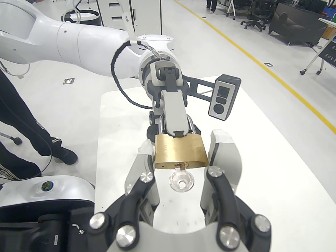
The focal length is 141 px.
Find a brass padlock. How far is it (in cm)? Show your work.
Location: (179, 153)
Edges: (154, 151), (204, 150)
Size in the image = √((204 − 154)² + (151 − 150)²) = 50 px
Real size ≈ 4.6 cm
Depth = focal length × real size ÷ size in the image = 141 × 4.6 ÷ 50 = 13.0 cm
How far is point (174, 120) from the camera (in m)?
0.136
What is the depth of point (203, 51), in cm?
263.1
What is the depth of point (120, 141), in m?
0.448
